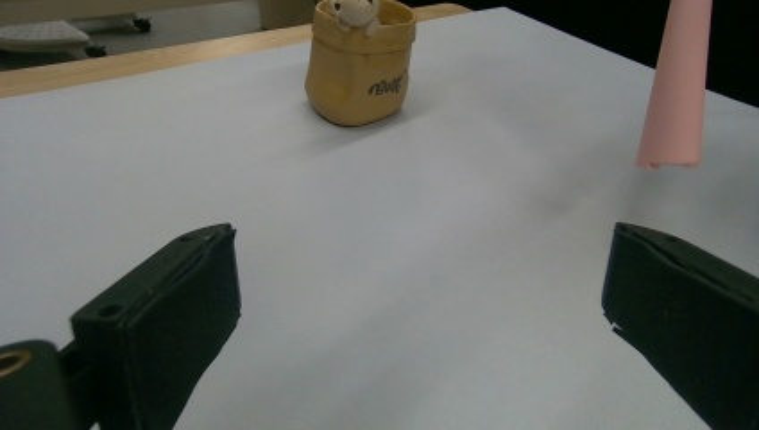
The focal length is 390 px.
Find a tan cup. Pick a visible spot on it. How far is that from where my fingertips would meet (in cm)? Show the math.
Where the fingertips would meet: pixel (415, 237), depth ~ 11.2 cm
Tan cup: pixel (357, 79), depth ~ 28.2 cm
Forward = object depth - fingertip depth = 28.2 - 11.2 = 17.0 cm
Right of the fingertips ~ -2.6 cm
Down from the fingertips ~ -10.4 cm
Distance = sqrt(forward**2 + right**2 + down**2) = sqrt(17.0**2 + (-2.6)**2 + (-10.4)**2) = 20.1 cm
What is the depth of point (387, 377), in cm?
17.0
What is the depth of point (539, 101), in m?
0.39
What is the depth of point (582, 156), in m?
0.32
